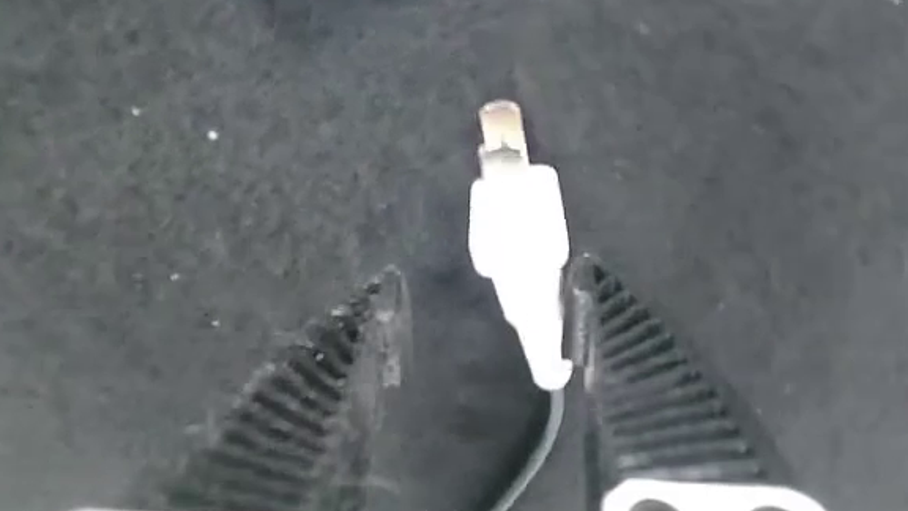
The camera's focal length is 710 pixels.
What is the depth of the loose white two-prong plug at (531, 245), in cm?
12.1
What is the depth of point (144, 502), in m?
0.078
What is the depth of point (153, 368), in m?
0.126
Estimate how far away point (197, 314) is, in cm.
12.4
